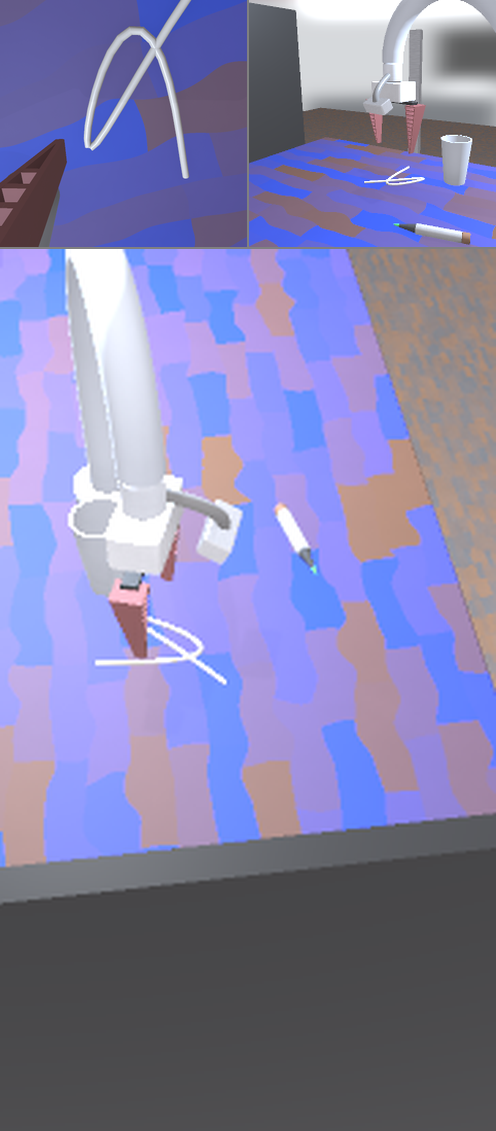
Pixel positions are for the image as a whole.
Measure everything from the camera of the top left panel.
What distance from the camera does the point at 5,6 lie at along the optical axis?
15.9 centimetres

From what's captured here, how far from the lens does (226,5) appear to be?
154 mm

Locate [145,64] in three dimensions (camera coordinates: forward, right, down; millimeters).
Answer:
(166, 14, -37)

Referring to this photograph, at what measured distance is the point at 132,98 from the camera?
182 mm

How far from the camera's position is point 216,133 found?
7.53 inches

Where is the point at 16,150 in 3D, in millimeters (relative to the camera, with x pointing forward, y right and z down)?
(205, -81, 20)

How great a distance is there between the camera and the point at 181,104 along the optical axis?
0.599 feet

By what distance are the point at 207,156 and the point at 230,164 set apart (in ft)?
0.067

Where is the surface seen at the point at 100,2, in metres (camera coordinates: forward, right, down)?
(0.156, -0.014, -0.071)

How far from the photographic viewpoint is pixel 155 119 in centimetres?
18.8

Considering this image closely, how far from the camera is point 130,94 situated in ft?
0.577

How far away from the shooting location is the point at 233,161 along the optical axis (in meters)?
0.202

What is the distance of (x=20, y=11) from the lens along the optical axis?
0.526 ft

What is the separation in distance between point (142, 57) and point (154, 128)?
2.04 inches
